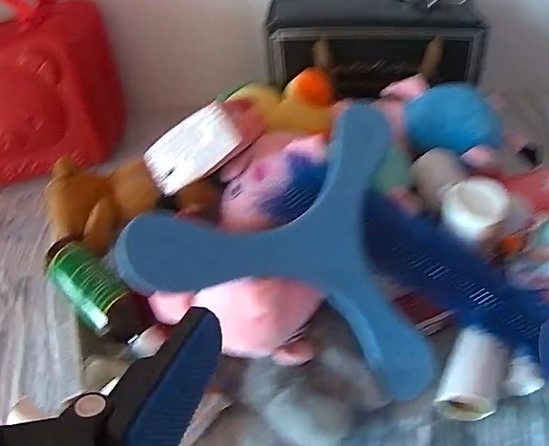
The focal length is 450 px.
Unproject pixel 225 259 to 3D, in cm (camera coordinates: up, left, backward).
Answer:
(-2.4, 3.3, -29.3)

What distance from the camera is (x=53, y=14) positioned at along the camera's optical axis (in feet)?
1.570

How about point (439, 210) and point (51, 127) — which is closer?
point (439, 210)

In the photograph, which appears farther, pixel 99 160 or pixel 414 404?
pixel 99 160

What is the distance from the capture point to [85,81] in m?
0.522

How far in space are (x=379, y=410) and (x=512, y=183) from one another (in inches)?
10.50

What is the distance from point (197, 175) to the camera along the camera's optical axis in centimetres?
39.7

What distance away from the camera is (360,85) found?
51.8cm

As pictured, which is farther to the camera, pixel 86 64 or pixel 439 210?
pixel 86 64

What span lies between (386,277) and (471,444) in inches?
6.36

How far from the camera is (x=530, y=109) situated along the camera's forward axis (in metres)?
0.607

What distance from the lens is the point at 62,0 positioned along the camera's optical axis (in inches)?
20.23

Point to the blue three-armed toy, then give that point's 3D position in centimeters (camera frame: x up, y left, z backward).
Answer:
(299, 246), at (-1.6, -1.7, -31.5)

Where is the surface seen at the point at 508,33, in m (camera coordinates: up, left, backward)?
(0.298, -0.355, -0.579)

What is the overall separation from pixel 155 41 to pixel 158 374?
2.053 ft

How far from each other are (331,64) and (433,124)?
0.161m

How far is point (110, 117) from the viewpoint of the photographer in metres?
0.594

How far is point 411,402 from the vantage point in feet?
1.137
